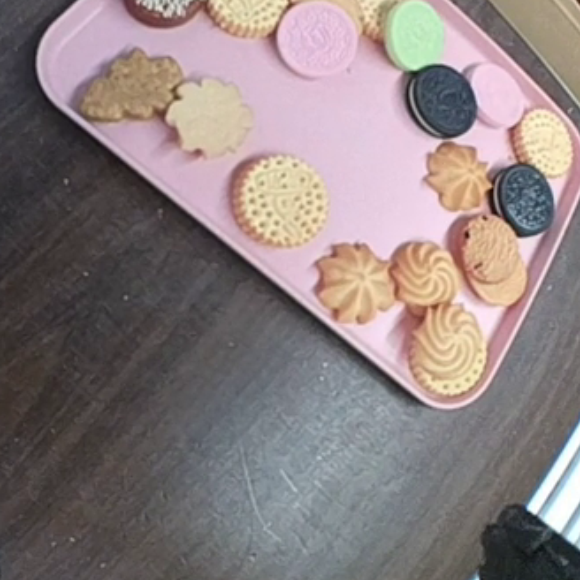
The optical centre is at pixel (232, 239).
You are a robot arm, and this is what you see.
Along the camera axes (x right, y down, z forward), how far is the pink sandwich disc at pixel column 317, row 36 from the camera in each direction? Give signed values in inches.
(1.8, -4.4, 12.4)
